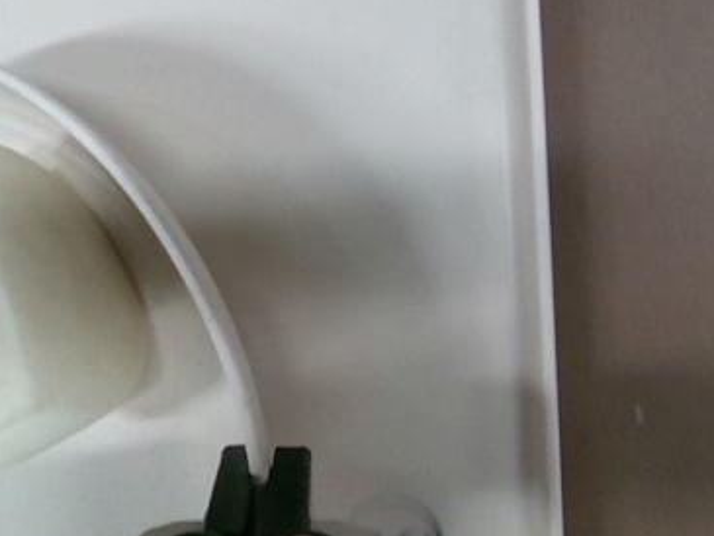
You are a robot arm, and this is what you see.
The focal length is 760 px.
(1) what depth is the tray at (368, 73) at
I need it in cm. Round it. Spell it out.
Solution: eighteen centimetres
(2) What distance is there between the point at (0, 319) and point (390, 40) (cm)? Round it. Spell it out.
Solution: eleven centimetres
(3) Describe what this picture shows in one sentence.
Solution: Dark gripper jaws are at the rim of a round white dish with a smooth, pale, rounded object in it, on a white surface with a raised edge beside a brownish area.
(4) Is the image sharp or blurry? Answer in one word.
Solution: Blurry
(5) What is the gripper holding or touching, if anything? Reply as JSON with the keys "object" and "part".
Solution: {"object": "round white dish", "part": "rim"}
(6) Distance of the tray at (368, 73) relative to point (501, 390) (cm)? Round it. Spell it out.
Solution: eight centimetres
